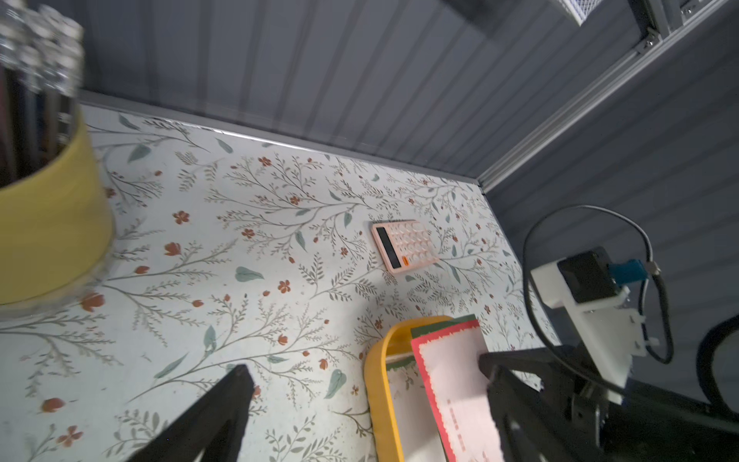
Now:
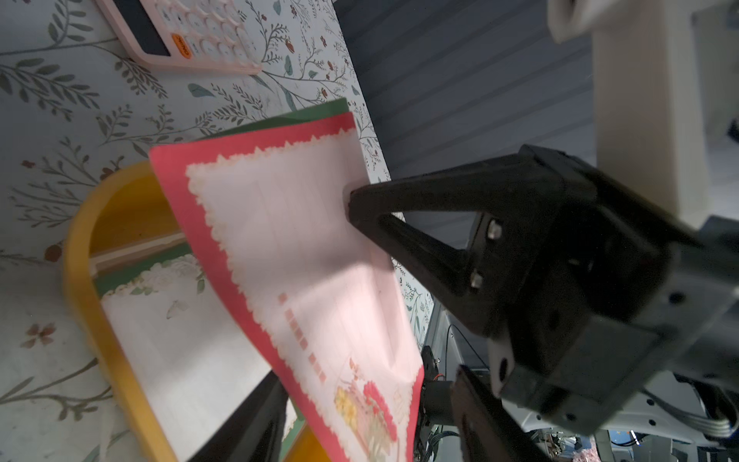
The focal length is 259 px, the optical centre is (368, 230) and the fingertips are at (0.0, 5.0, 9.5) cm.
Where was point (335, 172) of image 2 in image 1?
[472, 345]
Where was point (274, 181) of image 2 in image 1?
[445, 349]
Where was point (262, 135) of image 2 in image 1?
[441, 331]
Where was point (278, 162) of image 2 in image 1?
[447, 341]
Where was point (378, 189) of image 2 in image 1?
[491, 355]
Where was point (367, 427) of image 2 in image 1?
out of view
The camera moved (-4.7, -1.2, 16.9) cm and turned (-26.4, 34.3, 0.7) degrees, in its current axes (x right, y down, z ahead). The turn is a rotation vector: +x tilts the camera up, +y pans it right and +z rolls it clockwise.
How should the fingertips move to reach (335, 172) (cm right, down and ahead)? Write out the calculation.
In image 1: (472, 345)
Lens distortion: small, but non-square pixels can throw off triangulation
Estimated depth ≈ 11.1 cm
Right of the camera ≈ -1.4 cm
Down from the camera ≈ -2.3 cm
Offset = (right, down, depth) - fingertips = (-1.4, -2.3, 11.1) - (0.0, 5.0, 9.5) = (-1.4, -7.3, 1.6) cm
If I closed now, would that point be between the fingertips? no
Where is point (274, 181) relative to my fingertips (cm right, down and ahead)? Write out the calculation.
In image 1: (445, 349)
Lens distortion: small, but non-square pixels can throw off triangulation
Estimated depth ≈ 9.0 cm
Right of the camera = (x - centre x) · depth / focal length = (274 - 368) · 9.0 / 259 = -3.3 cm
Down from the camera = (y - centre y) · depth / focal length = (181 - 230) · 9.0 / 259 = -1.7 cm
Offset = (right, down, depth) - fingertips = (-3.3, -1.7, 9.0) - (0.0, 5.0, 9.5) = (-3.3, -6.7, -0.5) cm
If I closed now, would that point be between the fingertips? no
